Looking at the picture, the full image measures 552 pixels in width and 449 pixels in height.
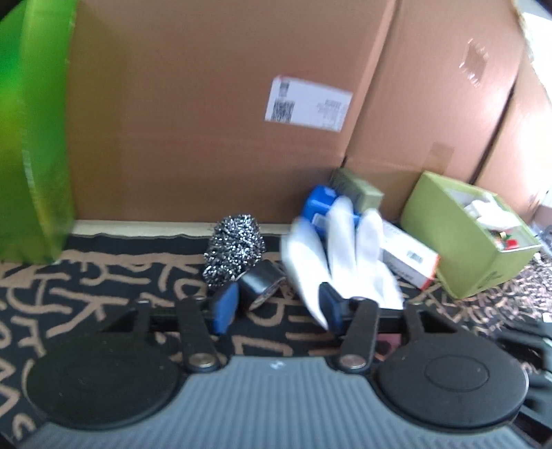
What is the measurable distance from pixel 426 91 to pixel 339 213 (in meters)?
0.194

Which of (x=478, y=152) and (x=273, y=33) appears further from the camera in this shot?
(x=478, y=152)

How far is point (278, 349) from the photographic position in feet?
0.543

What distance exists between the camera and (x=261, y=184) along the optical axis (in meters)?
0.256

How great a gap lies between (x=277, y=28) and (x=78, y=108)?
17.6cm

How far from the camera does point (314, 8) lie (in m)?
0.156

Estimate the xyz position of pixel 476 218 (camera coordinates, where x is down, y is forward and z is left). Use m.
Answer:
(-0.009, 0.299, -0.301)

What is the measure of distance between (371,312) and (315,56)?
20.3 cm

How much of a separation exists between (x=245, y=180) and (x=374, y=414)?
0.228m

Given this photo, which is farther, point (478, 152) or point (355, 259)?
point (478, 152)

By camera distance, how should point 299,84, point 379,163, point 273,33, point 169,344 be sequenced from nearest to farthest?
point 169,344 → point 273,33 → point 299,84 → point 379,163

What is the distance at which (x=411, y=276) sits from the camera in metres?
0.257

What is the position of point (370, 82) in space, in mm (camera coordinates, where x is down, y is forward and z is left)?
(-141, 215, -93)

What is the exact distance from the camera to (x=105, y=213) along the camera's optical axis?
21.7 cm

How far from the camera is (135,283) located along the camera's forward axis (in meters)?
0.175

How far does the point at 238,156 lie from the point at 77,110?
0.156m

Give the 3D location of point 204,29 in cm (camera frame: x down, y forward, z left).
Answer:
(-14.7, 14.8, 5.4)

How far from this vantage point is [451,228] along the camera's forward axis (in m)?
0.270

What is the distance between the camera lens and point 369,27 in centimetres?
17.5

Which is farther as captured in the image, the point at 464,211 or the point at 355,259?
the point at 464,211

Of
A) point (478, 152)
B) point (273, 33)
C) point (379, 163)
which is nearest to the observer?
point (273, 33)

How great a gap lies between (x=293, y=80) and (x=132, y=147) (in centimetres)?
14.9

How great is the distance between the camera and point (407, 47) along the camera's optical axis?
0.194m
